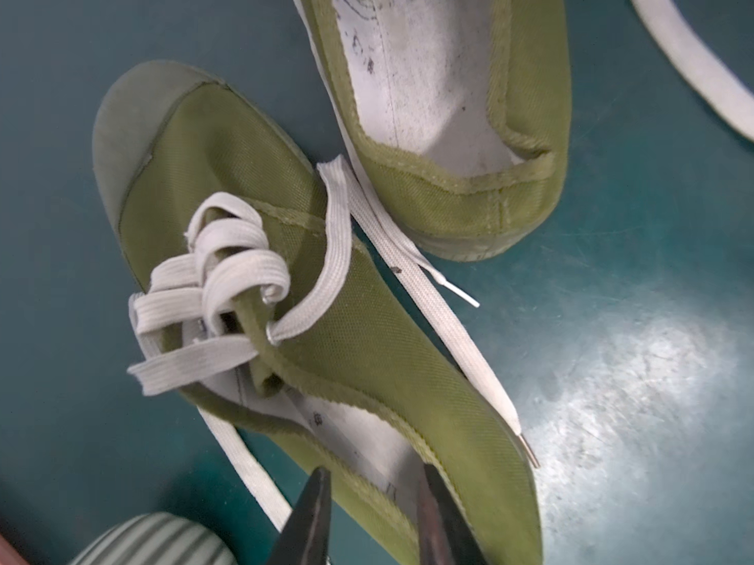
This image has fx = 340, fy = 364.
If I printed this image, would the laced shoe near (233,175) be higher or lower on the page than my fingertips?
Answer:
Higher.
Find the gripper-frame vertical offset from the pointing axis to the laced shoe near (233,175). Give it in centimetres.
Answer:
Up by 6.6cm.
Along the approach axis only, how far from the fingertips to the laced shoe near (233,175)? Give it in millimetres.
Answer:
85mm.
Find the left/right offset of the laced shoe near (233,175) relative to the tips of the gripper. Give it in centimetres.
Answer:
Left by 5.7cm.
